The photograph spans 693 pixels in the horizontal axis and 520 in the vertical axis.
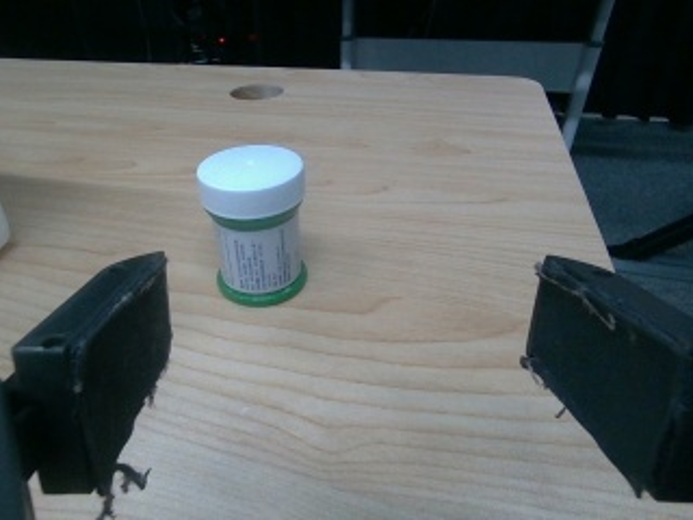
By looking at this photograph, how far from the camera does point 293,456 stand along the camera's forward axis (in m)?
0.137

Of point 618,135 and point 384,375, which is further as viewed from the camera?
point 618,135

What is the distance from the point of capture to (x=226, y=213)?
16.4cm

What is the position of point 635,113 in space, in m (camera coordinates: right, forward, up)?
(1.119, 1.938, 0.570)

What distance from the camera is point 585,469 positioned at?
0.138 metres

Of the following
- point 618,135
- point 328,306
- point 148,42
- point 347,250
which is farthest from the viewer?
point 618,135

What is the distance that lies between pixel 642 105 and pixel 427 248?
2.099 meters

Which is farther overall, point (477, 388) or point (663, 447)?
point (477, 388)

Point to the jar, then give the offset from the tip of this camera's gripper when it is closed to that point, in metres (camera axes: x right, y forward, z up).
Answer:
(252, 222), offset (-0.032, 0.054, 0.022)

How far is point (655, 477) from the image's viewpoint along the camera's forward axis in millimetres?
74

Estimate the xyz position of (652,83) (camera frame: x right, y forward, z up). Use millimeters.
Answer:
(1140, 1870, 661)

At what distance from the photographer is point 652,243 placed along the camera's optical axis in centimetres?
117.5

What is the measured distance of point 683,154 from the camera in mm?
1726

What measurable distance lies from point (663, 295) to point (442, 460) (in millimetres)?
1195

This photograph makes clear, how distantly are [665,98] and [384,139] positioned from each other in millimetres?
2028

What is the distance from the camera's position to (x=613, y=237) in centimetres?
130.9

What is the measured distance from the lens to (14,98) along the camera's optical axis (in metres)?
0.412

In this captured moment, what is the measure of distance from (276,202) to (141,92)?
0.330 m
